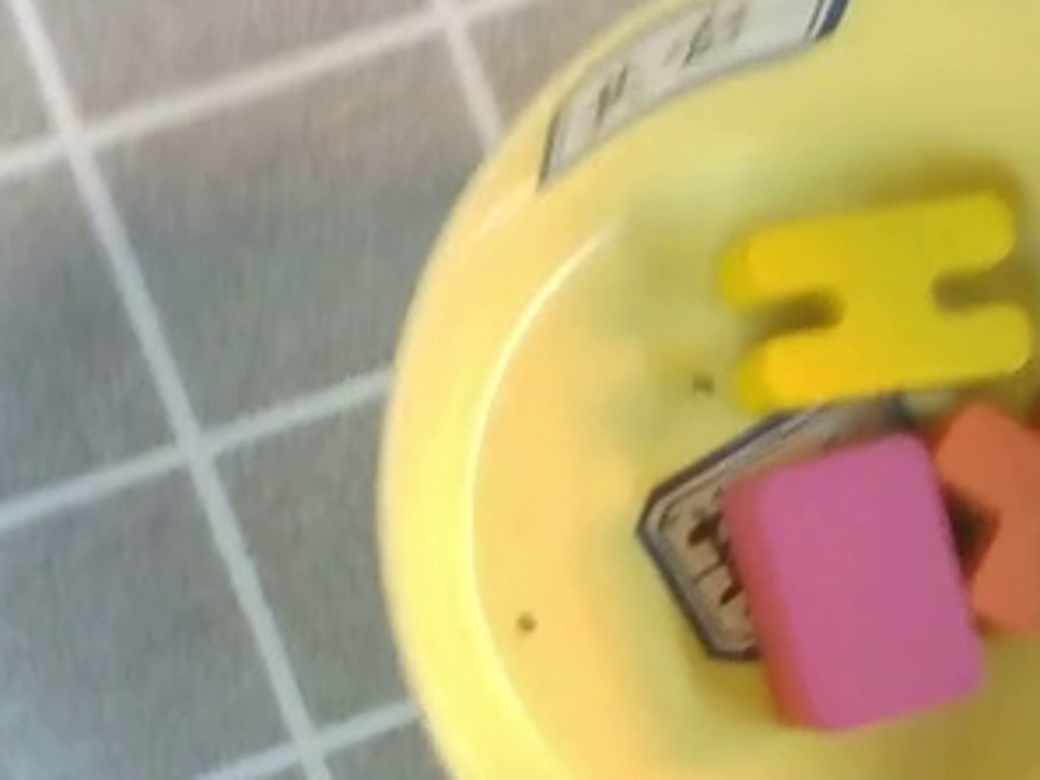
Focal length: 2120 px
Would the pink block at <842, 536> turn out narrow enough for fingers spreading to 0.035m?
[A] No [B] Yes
B
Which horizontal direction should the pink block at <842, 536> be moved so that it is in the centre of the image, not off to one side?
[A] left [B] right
A
